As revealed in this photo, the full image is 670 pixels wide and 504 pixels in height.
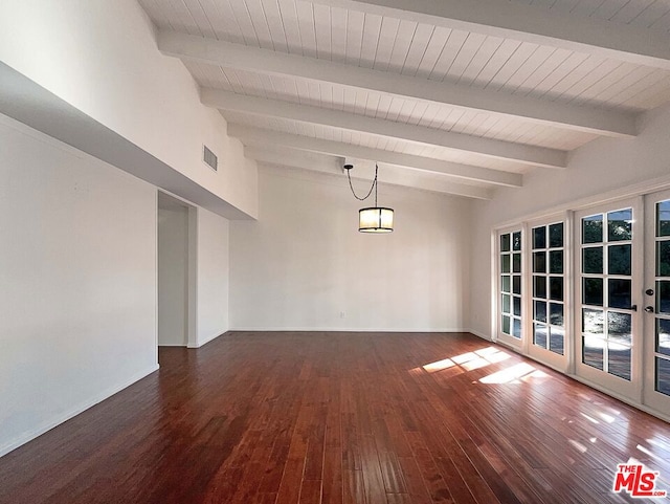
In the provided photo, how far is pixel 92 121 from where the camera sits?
8.23 feet

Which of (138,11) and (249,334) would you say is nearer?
(138,11)

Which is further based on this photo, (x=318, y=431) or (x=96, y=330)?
(x=96, y=330)

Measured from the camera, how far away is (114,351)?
12.5 feet

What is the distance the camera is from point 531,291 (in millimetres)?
5309

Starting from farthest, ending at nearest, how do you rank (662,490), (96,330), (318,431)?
(96,330) → (318,431) → (662,490)

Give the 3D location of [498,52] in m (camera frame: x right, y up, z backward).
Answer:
(1.21, 1.47, -2.79)

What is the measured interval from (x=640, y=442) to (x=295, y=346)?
441cm

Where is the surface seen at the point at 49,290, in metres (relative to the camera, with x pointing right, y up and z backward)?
(-2.23, -0.30, -2.95)

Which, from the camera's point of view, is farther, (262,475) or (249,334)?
(249,334)

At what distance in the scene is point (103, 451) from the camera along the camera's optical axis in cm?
262

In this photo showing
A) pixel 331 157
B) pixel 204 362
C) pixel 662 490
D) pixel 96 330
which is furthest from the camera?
pixel 331 157

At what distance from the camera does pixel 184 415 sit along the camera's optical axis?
3.24m

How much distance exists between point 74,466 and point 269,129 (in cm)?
446

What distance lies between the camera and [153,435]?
2846 millimetres

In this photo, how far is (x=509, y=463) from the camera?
8.00ft

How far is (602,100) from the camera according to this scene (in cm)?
321

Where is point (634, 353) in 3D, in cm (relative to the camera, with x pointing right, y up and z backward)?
(274, -93, -345)

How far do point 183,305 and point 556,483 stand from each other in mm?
5411

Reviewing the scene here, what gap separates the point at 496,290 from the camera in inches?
255

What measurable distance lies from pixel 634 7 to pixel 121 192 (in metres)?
4.39

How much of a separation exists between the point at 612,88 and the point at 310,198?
5.26m

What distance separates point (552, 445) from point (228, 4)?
3947mm
